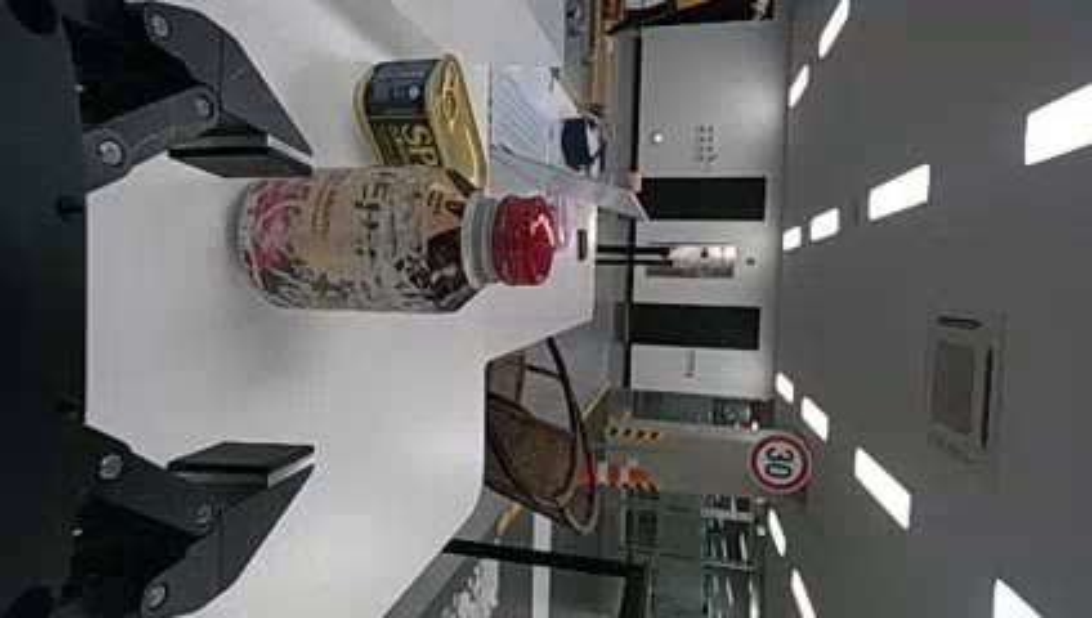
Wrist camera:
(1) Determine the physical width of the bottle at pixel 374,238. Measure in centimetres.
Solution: Around 5.9 centimetres, I'd say.
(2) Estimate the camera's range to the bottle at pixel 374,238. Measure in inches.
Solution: The camera is 8.7 inches from the bottle at pixel 374,238.
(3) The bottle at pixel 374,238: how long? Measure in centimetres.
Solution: around 13.4 centimetres
